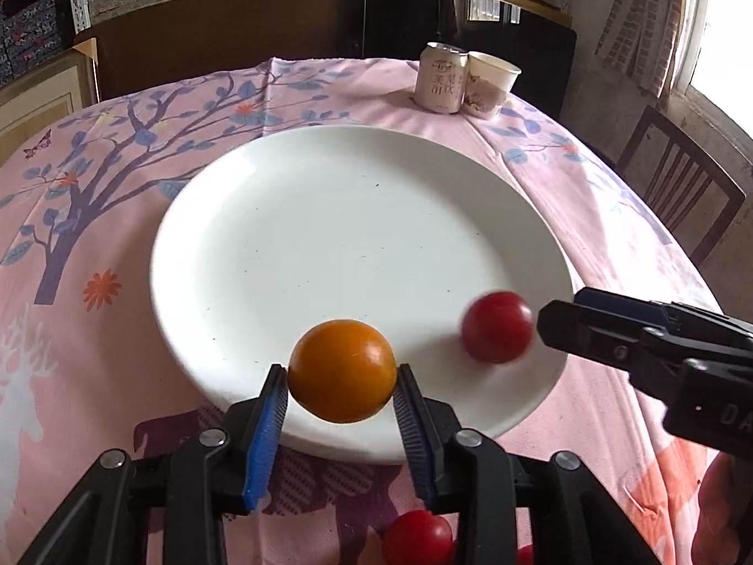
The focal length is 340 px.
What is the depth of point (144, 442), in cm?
14.0
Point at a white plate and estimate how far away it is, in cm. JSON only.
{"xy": [305, 227], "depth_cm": 22.7}
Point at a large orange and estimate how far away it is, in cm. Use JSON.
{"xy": [342, 367], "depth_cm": 10.3}
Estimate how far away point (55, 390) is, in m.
0.146
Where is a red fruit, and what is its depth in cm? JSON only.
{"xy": [498, 322], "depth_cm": 15.4}
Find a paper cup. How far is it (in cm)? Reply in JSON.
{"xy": [492, 75], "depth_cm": 33.5}
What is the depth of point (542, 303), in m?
0.183
